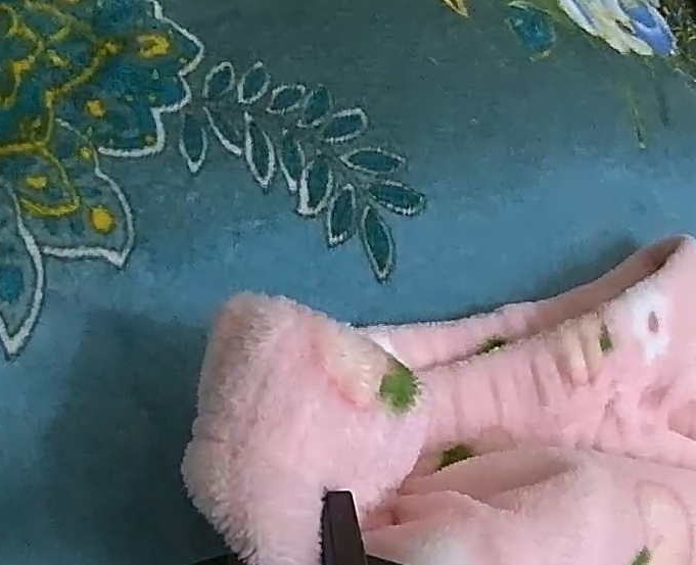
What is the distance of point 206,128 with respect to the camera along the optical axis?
20.5cm

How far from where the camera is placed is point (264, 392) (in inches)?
5.00

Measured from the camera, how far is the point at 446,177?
9.92 inches

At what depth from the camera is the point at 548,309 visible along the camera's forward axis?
0.23 m

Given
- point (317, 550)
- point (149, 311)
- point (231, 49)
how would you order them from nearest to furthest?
point (317, 550) → point (149, 311) → point (231, 49)

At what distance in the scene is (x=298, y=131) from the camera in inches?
8.82

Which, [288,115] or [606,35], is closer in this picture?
[288,115]

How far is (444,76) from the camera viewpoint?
0.28 meters

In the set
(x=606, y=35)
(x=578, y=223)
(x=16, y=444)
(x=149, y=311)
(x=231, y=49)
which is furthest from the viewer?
(x=606, y=35)

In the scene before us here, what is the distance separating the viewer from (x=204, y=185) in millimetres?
196

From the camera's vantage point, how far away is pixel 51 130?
176 millimetres

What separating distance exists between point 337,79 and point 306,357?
147mm

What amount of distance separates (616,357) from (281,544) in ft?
0.53

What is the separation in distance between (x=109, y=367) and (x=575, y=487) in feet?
0.45

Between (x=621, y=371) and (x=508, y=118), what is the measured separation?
13.2cm

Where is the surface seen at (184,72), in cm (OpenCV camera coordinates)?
(-5.6, -7.5, 21.0)

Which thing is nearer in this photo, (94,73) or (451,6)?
(94,73)

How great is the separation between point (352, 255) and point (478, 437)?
73mm

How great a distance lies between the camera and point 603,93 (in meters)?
0.35

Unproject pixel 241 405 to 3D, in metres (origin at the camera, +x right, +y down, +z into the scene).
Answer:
(-0.021, 0.025, 0.125)

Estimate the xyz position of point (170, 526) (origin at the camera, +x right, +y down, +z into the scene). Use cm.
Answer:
(-4.7, 6.5, 15.4)

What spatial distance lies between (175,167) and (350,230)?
0.06 meters
